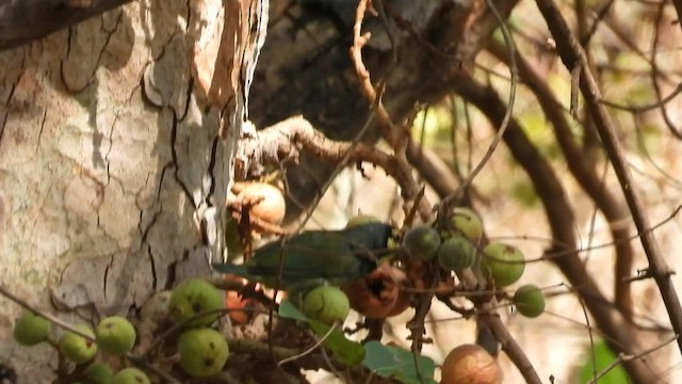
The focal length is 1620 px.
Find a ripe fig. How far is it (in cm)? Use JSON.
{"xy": [374, 292], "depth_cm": 120.3}
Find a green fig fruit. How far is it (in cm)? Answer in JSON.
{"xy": [195, 302], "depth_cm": 113.8}
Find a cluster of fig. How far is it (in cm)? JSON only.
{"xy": [470, 249], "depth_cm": 115.9}
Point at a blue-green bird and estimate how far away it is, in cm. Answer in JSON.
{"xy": [315, 257], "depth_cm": 118.2}
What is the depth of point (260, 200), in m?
1.369
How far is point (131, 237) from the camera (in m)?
1.237
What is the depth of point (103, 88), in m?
1.237
